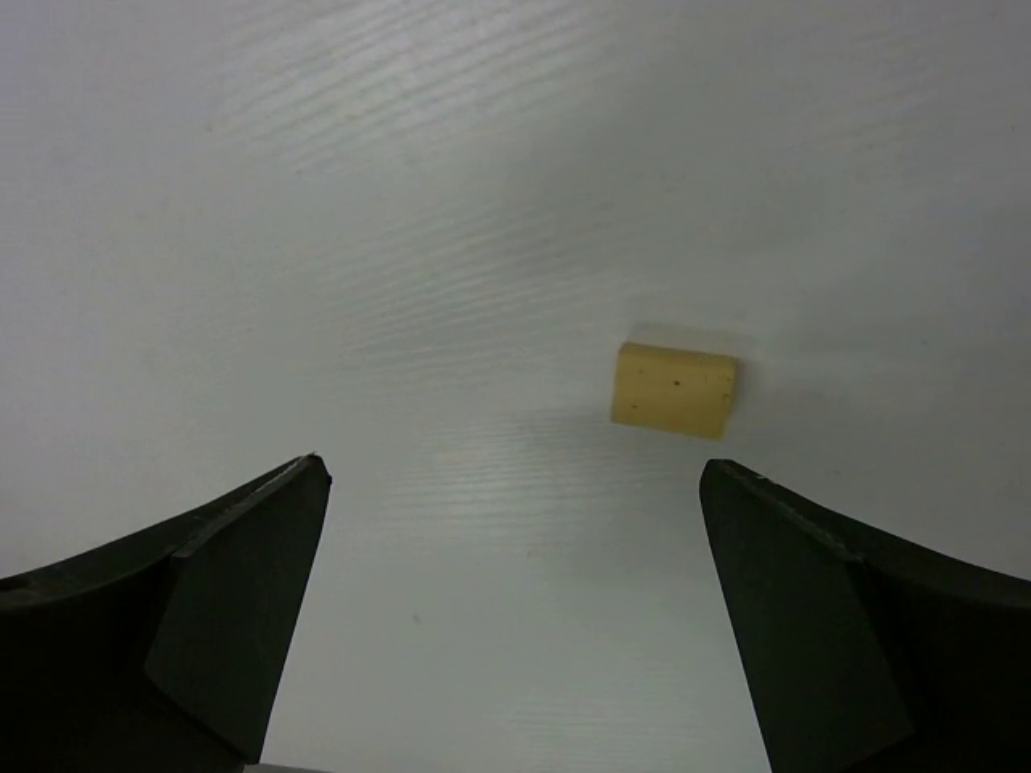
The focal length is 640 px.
**Question:** To pick up the tan eraser block, how wide is it across? Give it in m. Number only.
**Answer:** 0.023

**Question:** How long is the tan eraser block in reality? Give it in m. Number only.
**Answer:** 0.032

**Question:** Estimate the camera's range to the tan eraser block. Give it in m. Number only.
**Answer:** 0.177

